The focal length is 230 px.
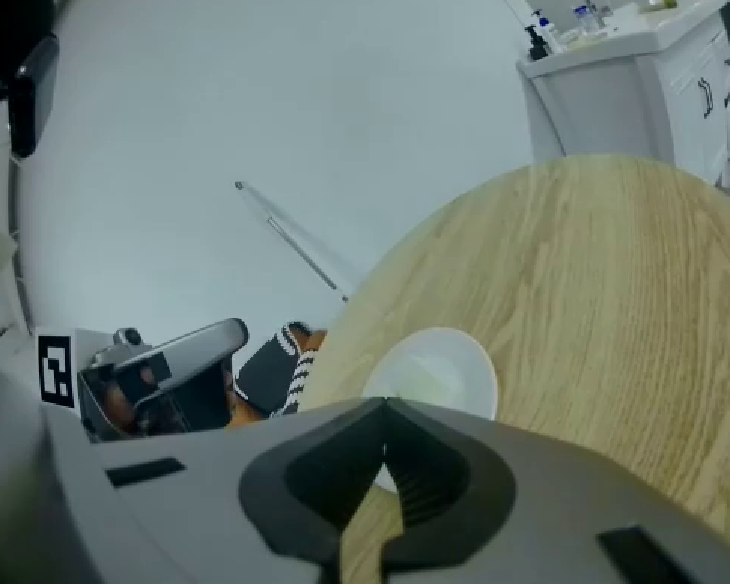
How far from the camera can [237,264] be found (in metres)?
0.852

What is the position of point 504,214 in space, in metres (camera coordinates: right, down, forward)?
(0.175, -0.099, 0.247)

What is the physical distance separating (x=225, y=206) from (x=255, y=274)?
27.9cm

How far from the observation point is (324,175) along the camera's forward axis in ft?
2.240

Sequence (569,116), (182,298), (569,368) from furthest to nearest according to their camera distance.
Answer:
(182,298) > (569,116) > (569,368)

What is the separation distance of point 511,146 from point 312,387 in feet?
2.863

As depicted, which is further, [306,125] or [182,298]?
[182,298]

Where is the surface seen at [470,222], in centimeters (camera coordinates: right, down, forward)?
(15.2, -10.3, 30.2)

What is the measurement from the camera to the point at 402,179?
2.224 ft

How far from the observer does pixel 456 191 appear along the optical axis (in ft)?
2.238

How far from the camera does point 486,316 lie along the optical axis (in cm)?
18.4

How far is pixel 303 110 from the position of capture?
57.5cm

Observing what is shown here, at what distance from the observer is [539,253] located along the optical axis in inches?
6.75

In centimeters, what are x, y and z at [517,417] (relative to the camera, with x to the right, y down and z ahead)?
(9.5, 8.1, 11.5)

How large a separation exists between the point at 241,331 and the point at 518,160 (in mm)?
876

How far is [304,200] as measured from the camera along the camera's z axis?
2.391 ft

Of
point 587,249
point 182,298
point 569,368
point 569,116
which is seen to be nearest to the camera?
point 569,368

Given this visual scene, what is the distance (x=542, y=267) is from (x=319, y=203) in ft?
2.306

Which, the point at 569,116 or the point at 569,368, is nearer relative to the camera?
the point at 569,368

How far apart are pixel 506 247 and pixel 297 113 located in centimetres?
71.1

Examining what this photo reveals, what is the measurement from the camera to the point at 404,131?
595 millimetres

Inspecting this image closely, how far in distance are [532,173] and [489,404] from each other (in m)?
0.307

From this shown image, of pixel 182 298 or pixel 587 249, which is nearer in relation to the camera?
pixel 587 249
